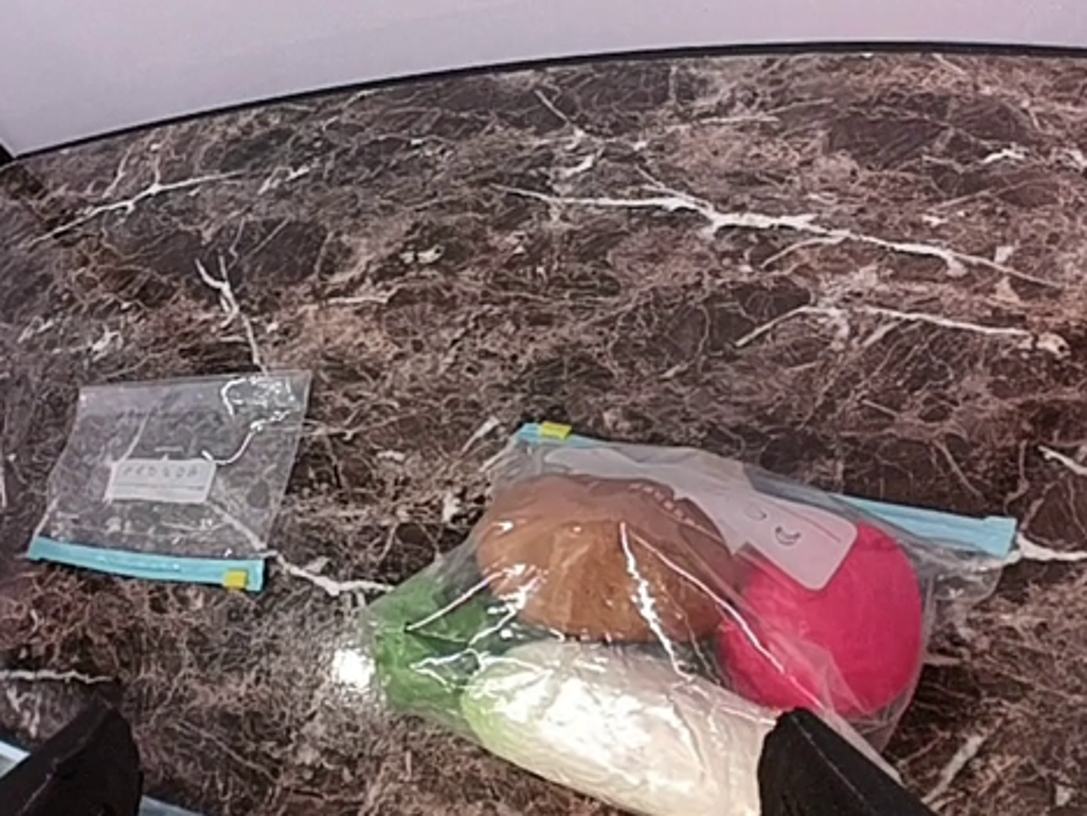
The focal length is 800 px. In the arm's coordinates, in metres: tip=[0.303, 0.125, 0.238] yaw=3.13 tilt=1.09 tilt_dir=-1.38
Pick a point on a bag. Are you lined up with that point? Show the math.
Bag: pixel (642, 600)
Where the gripper would land, going straight down: (633, 802)
Gap right in the picture ~ 0.010 m
Gap up in the picture ~ 0.060 m
Picture right, in the arm's axes = (cos(yaw), sin(yaw)) = (cos(3.13), sin(3.13)) = (-1.000, 0.012)
Picture up, in the arm's axes = (-sin(yaw), cos(yaw)) = (-0.012, -1.000)
Move = gap right * picture right + gap up * picture up = 0.010 * (-1.000, 0.012) + 0.060 * (-0.012, -1.000) = (-0.011, -0.060) m
New position = tip + move = (0.303, 0.125) + (-0.011, -0.060) = (0.292, 0.065) m
Distance to move = sqrt((-0.011)**2 + (-0.060)**2) = 0.061 m
Lined up (within 0.02 m)? 0.061 >= 0.02, so no
